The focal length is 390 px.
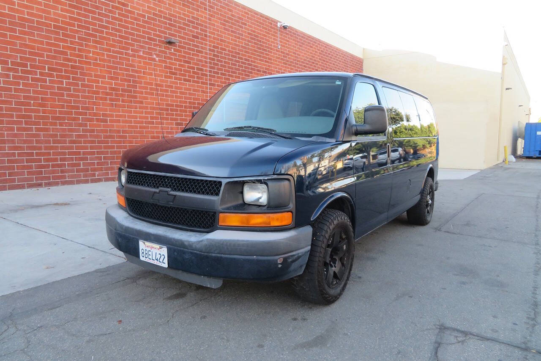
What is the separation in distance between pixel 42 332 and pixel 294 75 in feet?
10.4

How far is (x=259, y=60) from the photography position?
45.0 ft

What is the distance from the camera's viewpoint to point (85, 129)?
8695mm

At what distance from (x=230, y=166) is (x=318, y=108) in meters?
1.33

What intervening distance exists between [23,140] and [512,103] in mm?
25726

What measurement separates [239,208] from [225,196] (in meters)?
0.12

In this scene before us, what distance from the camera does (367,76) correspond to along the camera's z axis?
4.30 metres

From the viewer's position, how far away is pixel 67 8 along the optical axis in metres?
8.13

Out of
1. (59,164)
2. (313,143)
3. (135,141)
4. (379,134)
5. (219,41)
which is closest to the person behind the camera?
(313,143)

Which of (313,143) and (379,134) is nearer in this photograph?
(313,143)

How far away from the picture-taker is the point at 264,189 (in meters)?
2.72

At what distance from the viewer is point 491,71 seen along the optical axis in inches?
672

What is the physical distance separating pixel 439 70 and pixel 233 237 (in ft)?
59.2

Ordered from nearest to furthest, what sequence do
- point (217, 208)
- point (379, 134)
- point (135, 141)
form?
1. point (217, 208)
2. point (379, 134)
3. point (135, 141)

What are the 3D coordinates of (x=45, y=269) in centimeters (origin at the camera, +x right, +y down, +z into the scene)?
(-224, 89, 393)

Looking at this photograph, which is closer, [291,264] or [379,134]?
[291,264]

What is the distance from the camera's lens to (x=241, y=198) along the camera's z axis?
2727 millimetres

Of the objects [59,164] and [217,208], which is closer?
[217,208]

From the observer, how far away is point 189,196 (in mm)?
2826

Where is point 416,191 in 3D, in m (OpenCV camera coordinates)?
(2.06, 0.16, 5.56)

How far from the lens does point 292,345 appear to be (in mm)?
2643

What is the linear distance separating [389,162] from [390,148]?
7.2 inches

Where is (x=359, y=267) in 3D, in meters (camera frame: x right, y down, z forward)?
(0.96, 0.93, 4.23)
